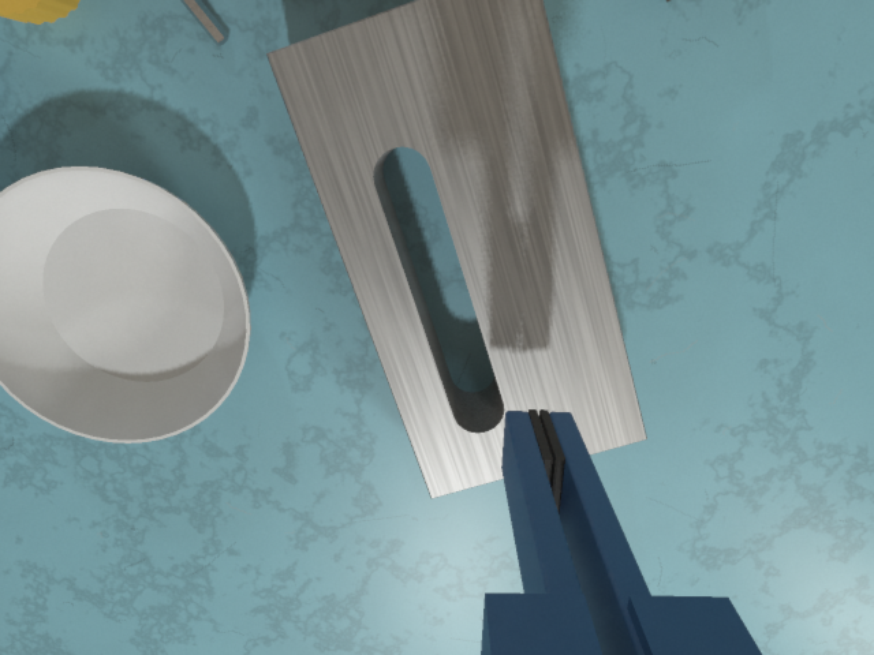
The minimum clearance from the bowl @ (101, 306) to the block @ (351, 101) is 3 cm.
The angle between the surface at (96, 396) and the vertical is 43°.
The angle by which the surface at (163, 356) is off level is 0°.
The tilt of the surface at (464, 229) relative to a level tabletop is 0°.
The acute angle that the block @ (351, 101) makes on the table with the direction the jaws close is 71°.
